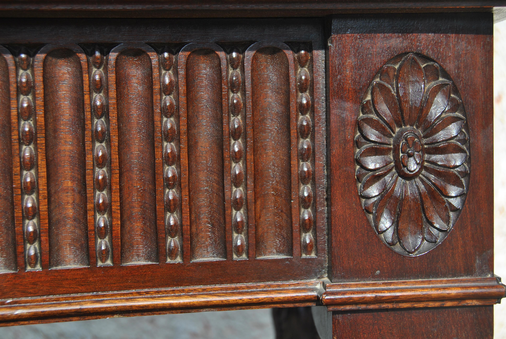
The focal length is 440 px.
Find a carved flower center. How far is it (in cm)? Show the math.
Location: (408, 152)
Opposite edges: (407, 127), (409, 177)
Apparent span = √((409 − 407)² + (177 − 127)²) = 50 px
True span ≈ 2.4 cm
Distance from the camera = focal length × true span ÷ apparent span = 440 × 2.4 ÷ 50 = 21.1 cm
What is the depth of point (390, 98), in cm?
21.4
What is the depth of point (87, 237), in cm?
21.5
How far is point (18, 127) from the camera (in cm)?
21.0
